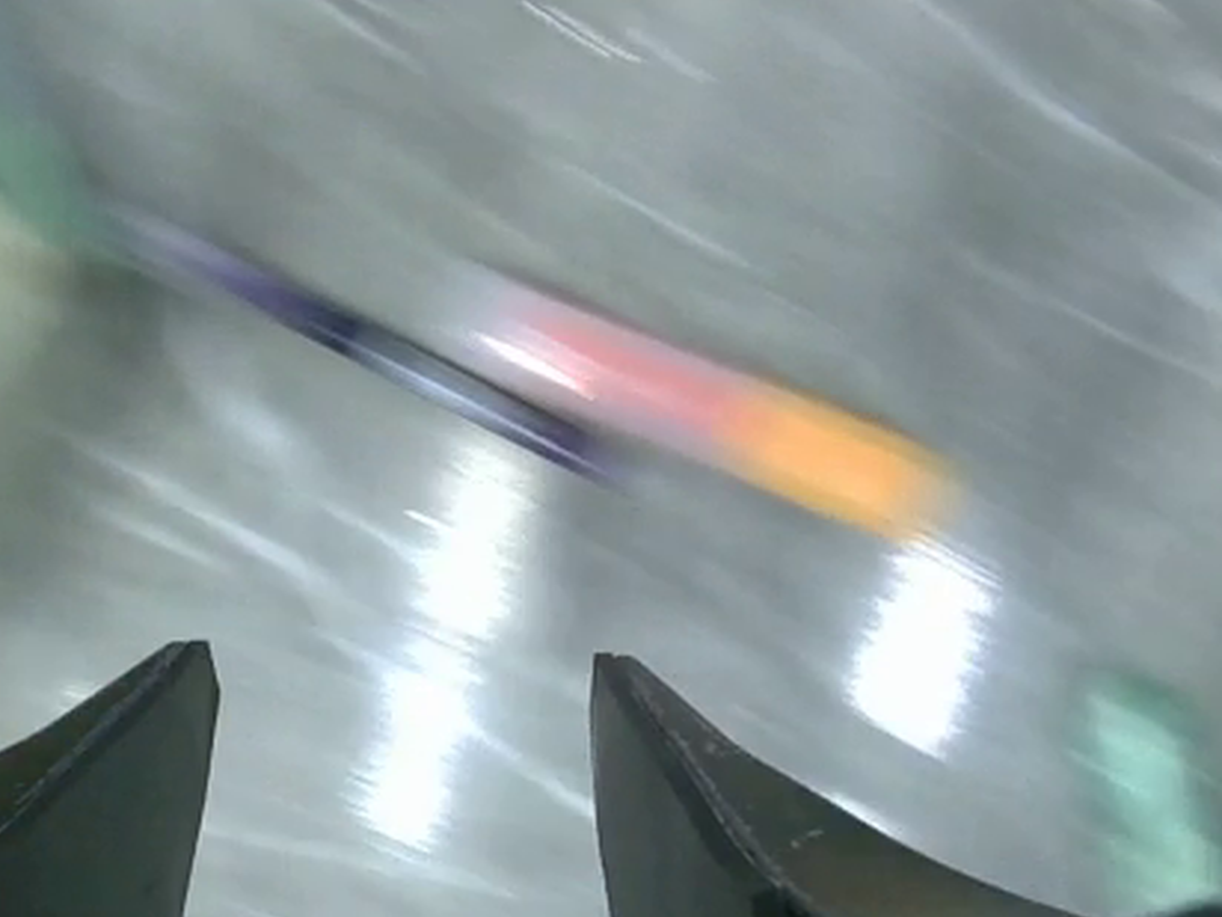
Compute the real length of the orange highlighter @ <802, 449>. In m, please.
Probably 0.120 m.
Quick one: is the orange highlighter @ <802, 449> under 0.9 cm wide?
nope
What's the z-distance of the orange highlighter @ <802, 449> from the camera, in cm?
About 26.2 cm.
